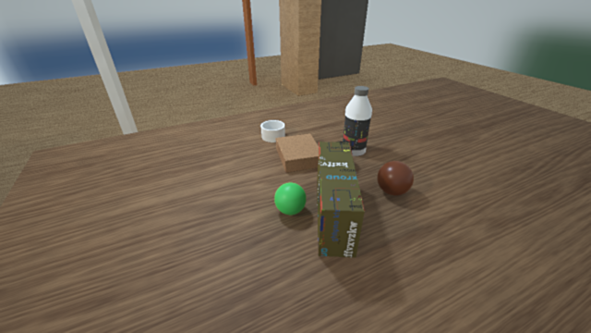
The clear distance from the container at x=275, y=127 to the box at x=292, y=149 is 4 centimetres.
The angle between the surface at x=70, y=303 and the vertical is 90 degrees.
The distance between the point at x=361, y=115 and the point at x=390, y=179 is 17 centimetres.
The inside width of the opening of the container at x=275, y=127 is 6 centimetres.
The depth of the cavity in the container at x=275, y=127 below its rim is 3 centimetres.
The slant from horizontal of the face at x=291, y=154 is 0 degrees.
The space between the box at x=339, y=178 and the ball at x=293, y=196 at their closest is 2 centimetres.
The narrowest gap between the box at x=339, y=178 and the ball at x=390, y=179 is 6 centimetres.
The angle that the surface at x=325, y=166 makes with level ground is 1 degree.
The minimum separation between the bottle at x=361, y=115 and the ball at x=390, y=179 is 11 centimetres.
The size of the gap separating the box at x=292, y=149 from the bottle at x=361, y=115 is 7 centimetres.
